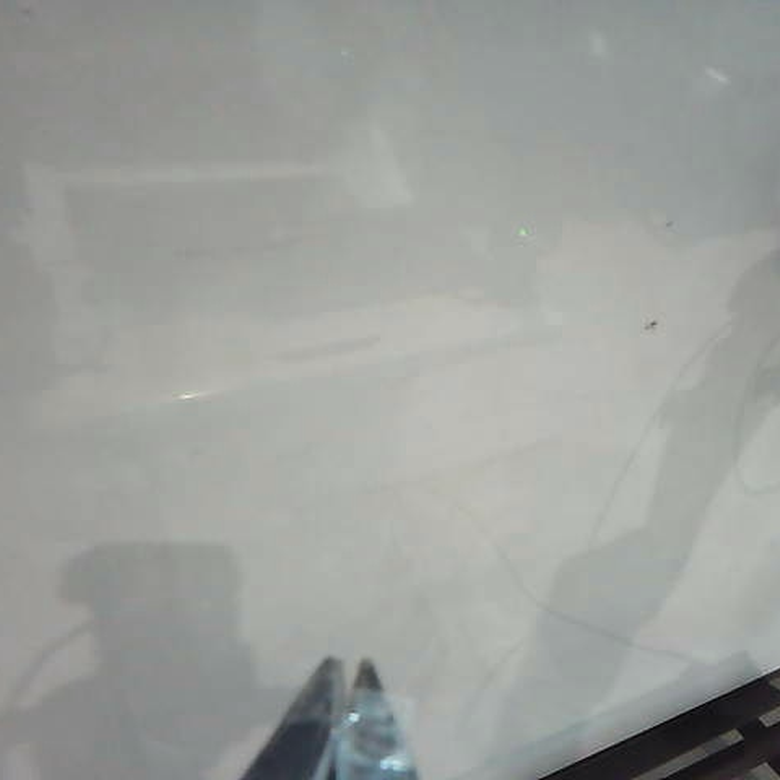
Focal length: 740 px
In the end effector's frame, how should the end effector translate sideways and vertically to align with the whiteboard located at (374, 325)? 17 mm to the left, then 77 mm down.
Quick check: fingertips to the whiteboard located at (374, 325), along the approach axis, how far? Approximately 288 mm.
